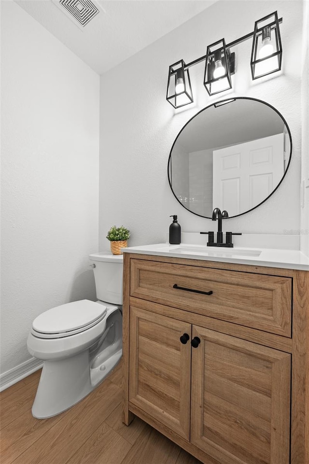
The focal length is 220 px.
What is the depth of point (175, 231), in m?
1.45
